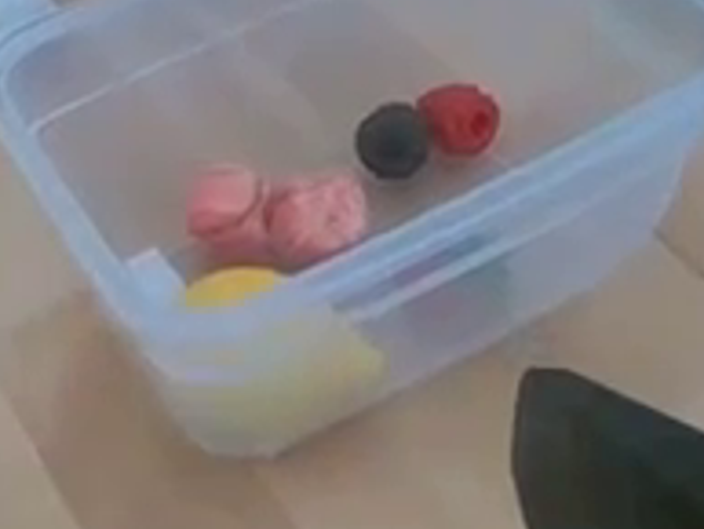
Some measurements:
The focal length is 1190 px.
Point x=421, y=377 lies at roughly 33.7 cm from the camera.
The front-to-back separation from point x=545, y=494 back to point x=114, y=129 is 23.7 cm.
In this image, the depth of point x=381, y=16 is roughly 38.4 cm.
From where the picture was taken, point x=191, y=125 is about 36.3 cm away.
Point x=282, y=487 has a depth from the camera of 31.6 cm.
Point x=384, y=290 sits 27.5 cm from the camera.
